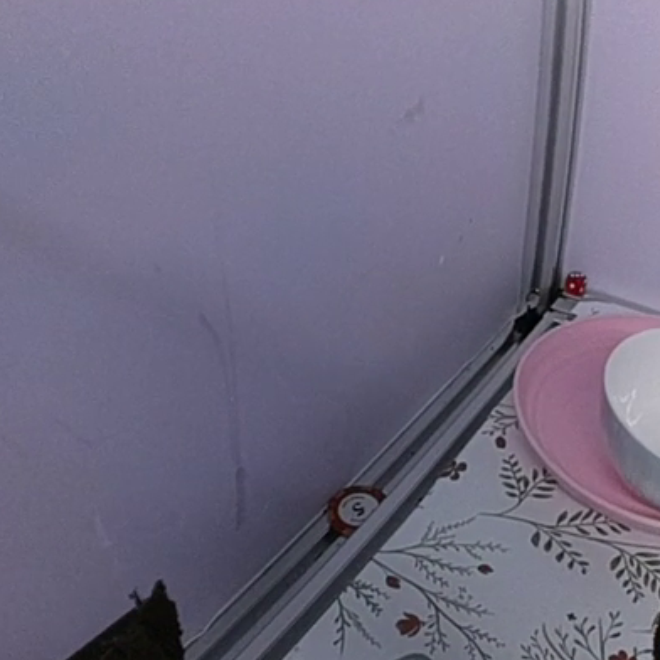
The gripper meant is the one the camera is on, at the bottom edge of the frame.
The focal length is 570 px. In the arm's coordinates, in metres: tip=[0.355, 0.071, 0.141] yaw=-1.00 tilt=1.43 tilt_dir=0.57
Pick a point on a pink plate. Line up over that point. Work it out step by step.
Pink plate: at (559, 372)
Where the gripper would land: below the image
Offset right in the image ≈ 0.088 m
Offset up in the image ≈ 0.238 m
Image right, in the arm's axes = (cos(yaw), sin(yaw)) = (cos(-1.00), sin(-1.00)) = (0.540, -0.841)
Image up, in the arm's axes = (-sin(yaw), cos(yaw)) = (0.841, 0.540)
Move = offset right × image right + offset up × image up = 0.088 × (0.540, -0.841) + 0.238 × (0.841, 0.540) = (0.248, 0.055) m
Goal = tip + move = (0.355, 0.071) + (0.248, 0.055) = (0.603, 0.126) m
Length of the move = √(0.248² + 0.055²) = 0.254 m
Lined up before the move (within 0.02 m)? 0.254 ≥ 0.02, so no
